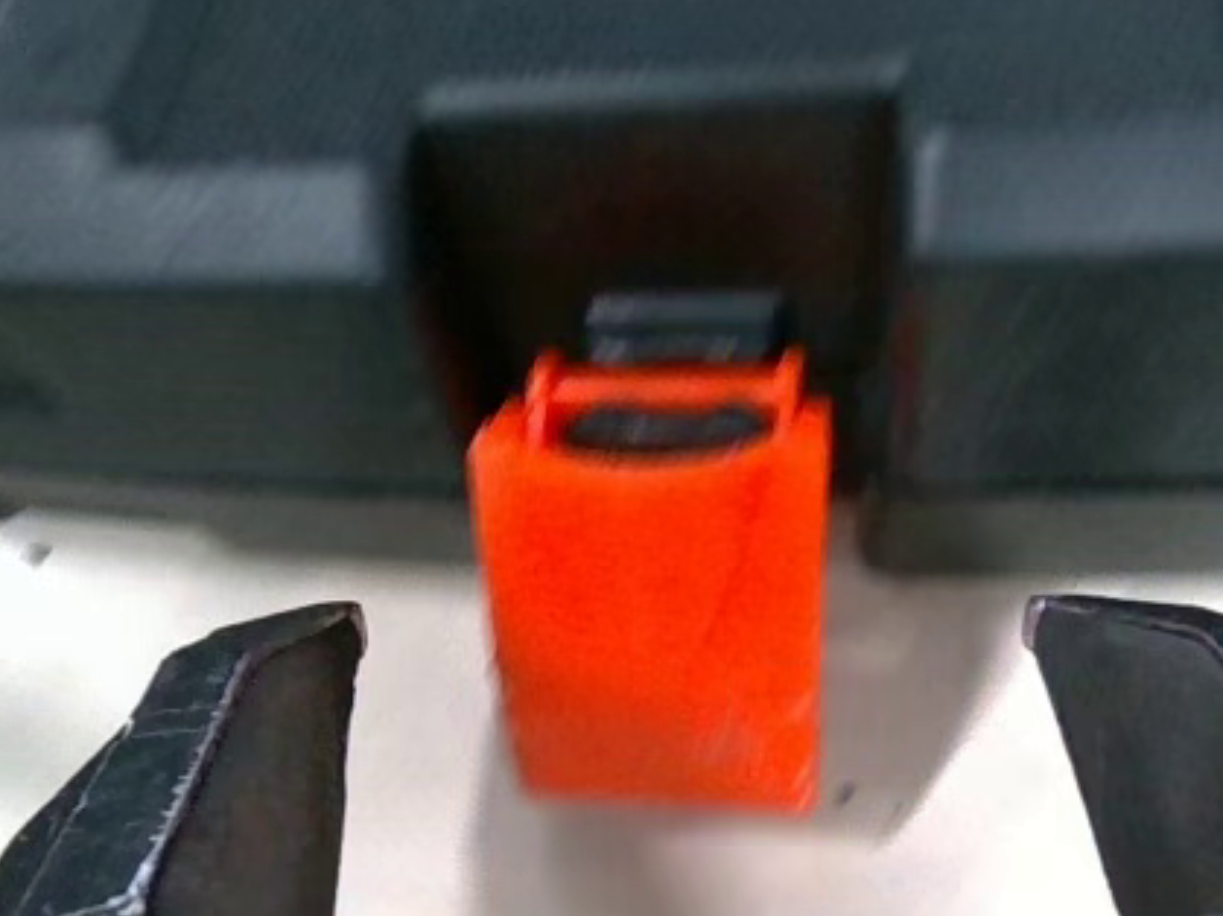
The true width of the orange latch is 2.6 cm.
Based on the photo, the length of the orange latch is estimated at 3.7 cm.
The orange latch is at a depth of 8.6 cm.
